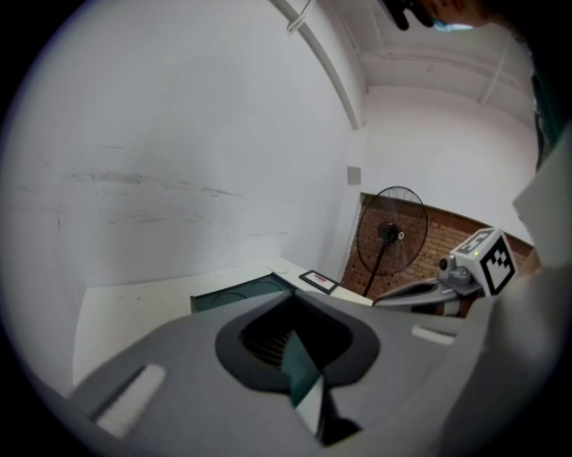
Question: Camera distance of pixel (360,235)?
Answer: It's 156.1 centimetres away.

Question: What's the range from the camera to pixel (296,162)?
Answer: The camera is 66.8 centimetres from pixel (296,162).

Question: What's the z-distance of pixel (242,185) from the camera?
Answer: I'd estimate 46.7 centimetres.

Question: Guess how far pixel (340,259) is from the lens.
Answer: It's 149.4 centimetres away.

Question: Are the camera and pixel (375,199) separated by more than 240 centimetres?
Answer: no

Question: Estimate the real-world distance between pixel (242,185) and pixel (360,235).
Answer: Approximately 155.6 centimetres.

